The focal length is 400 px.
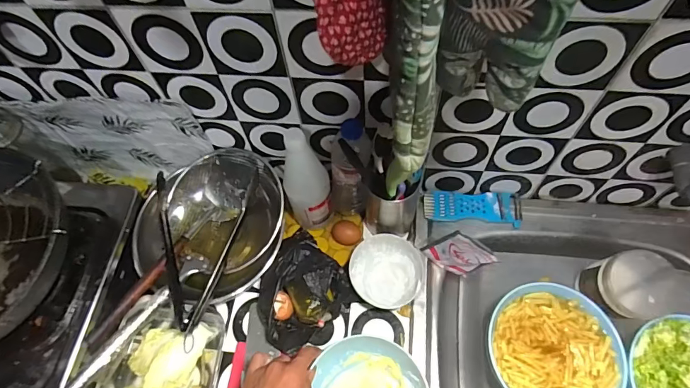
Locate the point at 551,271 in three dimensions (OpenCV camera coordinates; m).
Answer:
(0.327, 0.123, 0.638)

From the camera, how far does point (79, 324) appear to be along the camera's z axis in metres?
0.57

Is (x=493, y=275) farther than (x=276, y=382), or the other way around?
(x=493, y=275)

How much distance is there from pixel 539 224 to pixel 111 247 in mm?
726

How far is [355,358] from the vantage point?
60.9 cm

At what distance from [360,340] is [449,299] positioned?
0.23 metres

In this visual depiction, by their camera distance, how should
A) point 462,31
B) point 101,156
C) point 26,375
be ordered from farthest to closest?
point 101,156
point 26,375
point 462,31

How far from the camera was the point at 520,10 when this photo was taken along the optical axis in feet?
0.87

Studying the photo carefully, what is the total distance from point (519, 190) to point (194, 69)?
56.6 cm

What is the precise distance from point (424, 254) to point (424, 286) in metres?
0.05

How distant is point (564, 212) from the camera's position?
72.8 centimetres

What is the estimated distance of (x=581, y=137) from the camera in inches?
22.76

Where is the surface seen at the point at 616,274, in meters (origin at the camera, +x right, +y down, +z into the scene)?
(0.377, 0.111, 0.557)

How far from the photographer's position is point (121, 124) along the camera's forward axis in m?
0.67

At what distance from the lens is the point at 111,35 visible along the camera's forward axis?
511mm

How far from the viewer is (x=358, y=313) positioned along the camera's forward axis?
671 mm

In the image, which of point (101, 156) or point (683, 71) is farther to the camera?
point (101, 156)

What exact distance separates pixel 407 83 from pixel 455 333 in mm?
592

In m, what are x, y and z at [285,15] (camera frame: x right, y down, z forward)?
(-0.068, -0.203, 0.457)

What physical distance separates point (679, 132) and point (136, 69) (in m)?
0.75

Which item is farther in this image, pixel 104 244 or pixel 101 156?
pixel 101 156

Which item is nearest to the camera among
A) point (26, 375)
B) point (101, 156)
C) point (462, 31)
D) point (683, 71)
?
point (462, 31)

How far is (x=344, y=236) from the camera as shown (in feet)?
2.33
